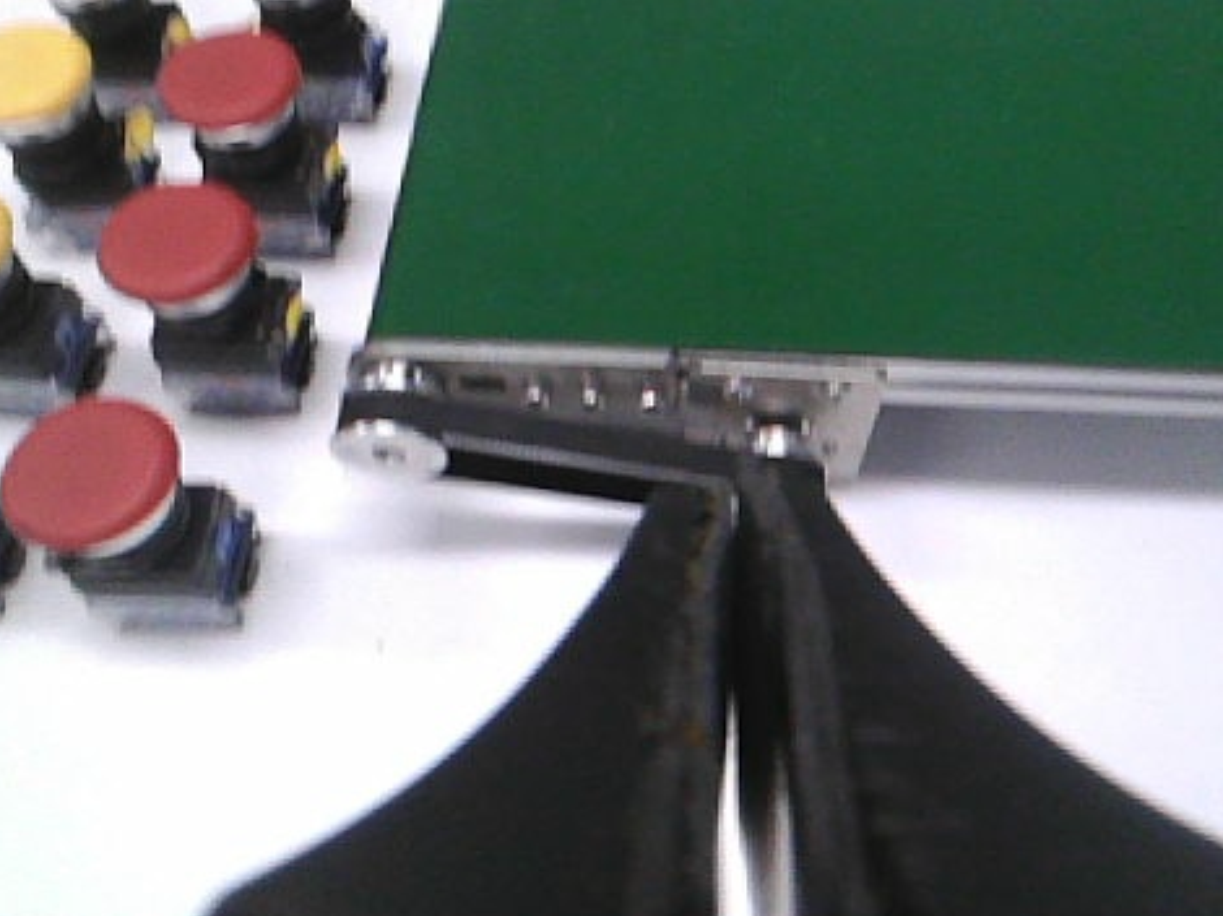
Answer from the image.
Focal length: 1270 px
The red button near (180, 240) is approximately 38 mm in width.
